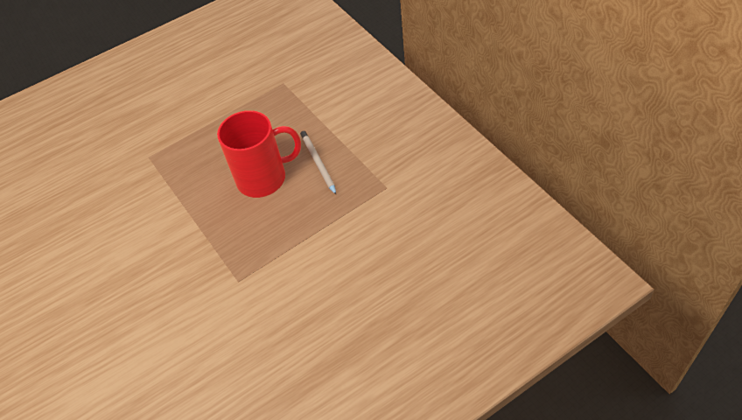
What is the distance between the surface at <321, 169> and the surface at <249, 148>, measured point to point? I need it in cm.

14

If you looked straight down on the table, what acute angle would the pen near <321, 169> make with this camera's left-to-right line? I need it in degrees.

66

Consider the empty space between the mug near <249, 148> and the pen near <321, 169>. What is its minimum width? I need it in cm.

3

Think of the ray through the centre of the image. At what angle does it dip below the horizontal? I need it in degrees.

53

